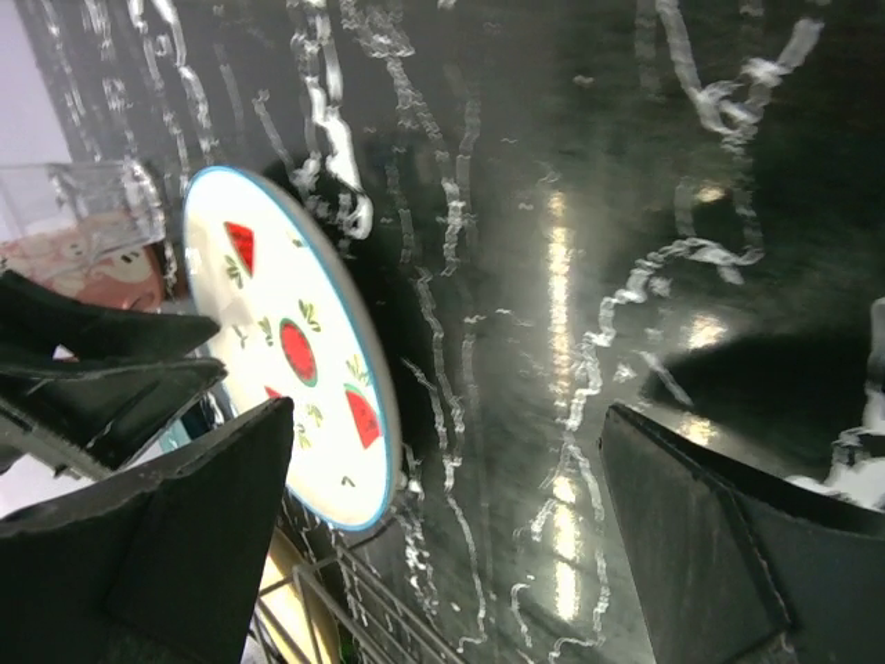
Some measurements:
How far across, left or right, is the plate located at x=296, y=338 from the jaws (metres)? A rough figure will do.

0.08 m left

Going 0.067 m along the direction the fingers point: short of the plate located at x=296, y=338 still?

yes

